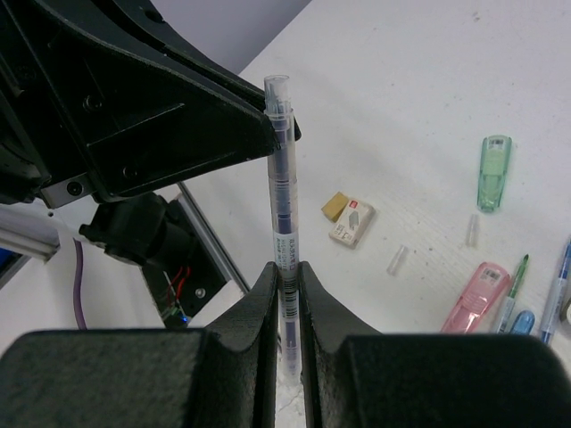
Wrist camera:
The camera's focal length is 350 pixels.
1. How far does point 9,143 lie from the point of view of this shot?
18.9cm
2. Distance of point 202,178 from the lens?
58.1cm
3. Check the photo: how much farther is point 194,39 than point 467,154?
23.6cm
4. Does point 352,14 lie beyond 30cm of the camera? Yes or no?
Yes
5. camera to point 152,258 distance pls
44.9cm
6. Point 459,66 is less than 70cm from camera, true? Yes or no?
Yes
